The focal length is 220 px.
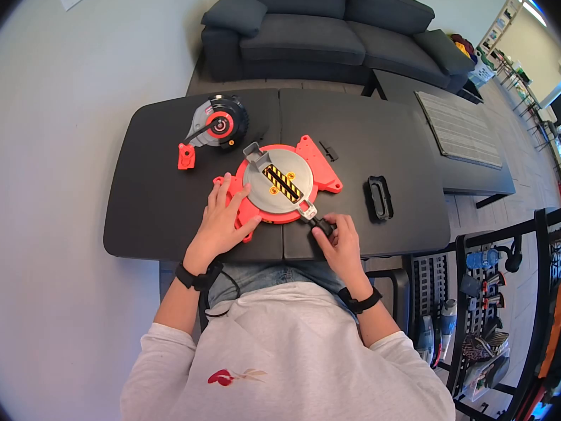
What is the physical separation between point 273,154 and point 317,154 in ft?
0.322

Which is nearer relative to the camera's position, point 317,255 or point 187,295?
point 187,295

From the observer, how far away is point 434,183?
51.7cm

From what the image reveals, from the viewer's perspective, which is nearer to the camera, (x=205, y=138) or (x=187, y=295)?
(x=187, y=295)

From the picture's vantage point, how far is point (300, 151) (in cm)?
47.6

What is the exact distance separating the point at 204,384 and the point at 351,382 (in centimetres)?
18.4

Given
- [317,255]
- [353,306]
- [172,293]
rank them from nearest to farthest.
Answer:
[172,293] → [353,306] → [317,255]

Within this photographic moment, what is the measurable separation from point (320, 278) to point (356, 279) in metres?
0.136

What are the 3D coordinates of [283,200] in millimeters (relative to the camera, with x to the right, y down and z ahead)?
(6, -20, 442)

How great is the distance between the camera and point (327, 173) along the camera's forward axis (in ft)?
1.534

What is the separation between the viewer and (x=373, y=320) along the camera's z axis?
1.169 feet

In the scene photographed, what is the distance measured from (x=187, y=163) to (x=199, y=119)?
0.106m

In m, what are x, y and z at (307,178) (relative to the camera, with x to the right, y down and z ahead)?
(0.057, -0.068, 0.458)

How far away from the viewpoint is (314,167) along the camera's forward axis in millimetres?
465

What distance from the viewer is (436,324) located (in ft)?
2.991

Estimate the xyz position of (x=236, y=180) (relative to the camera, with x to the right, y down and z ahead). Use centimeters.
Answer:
(-9.2, -6.3, 45.2)

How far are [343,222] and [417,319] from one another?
3.376 feet

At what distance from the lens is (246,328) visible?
0.363 m

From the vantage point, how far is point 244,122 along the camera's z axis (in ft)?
1.586

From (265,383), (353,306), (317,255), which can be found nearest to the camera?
(265,383)

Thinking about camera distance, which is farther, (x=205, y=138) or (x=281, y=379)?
(x=205, y=138)

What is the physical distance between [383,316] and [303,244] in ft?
0.748

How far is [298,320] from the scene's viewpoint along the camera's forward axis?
32.2 cm
